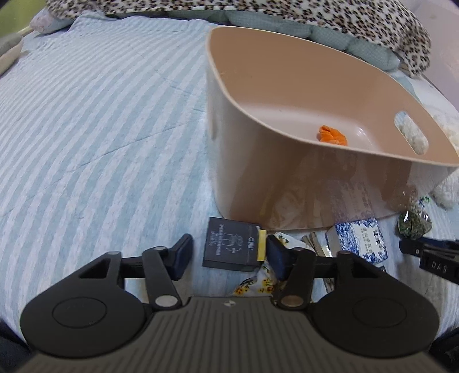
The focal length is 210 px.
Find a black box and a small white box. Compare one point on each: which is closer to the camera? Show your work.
Black box: at (231, 242), depth ≈ 13.6 cm
Small white box: at (361, 237), depth ≈ 17.1 cm
Compare the depths: 13.6 < 17.1
Answer: black box
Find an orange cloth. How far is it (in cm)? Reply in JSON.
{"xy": [329, 135], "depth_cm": 25.0}
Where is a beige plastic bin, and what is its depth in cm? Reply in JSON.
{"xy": [274, 87], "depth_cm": 26.0}
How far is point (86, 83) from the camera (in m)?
0.259
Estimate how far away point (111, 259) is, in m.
0.083
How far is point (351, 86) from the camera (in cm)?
26.2
